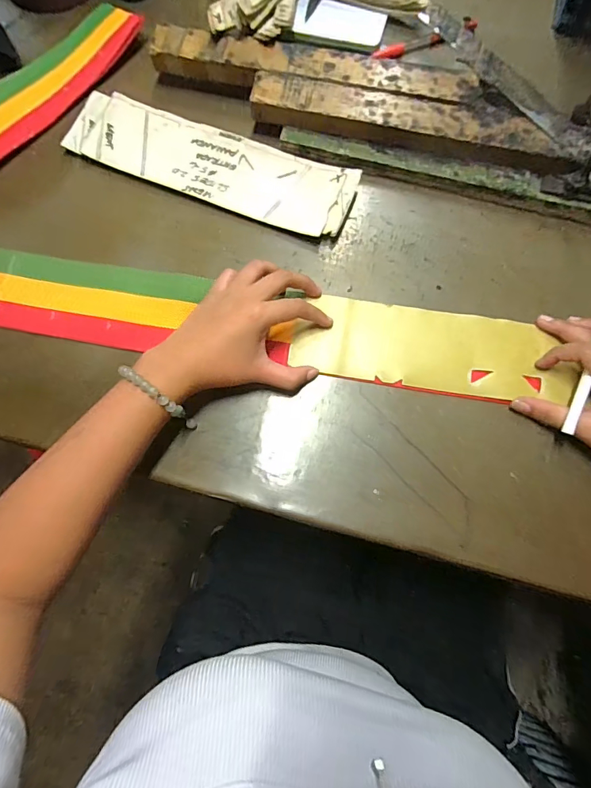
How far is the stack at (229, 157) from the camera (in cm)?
43.7
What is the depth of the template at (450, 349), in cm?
39.2
